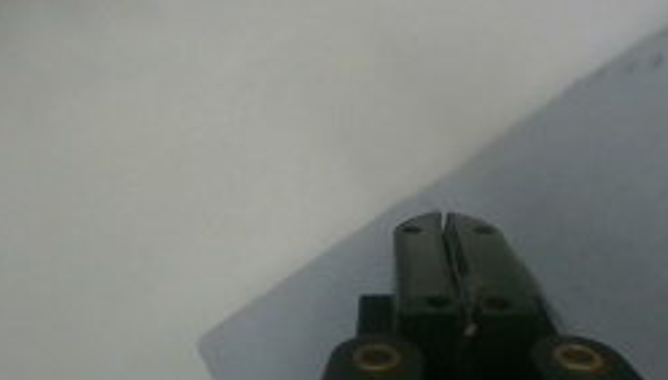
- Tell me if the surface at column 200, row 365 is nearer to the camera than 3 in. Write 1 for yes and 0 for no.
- 0
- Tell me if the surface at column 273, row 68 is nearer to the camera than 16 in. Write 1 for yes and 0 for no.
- 1
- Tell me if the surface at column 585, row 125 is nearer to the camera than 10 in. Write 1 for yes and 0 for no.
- 1
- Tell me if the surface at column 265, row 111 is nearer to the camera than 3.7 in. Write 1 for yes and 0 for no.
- 0
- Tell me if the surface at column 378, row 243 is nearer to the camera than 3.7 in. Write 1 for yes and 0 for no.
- 0
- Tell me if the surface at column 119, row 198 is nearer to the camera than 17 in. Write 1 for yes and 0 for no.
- 1
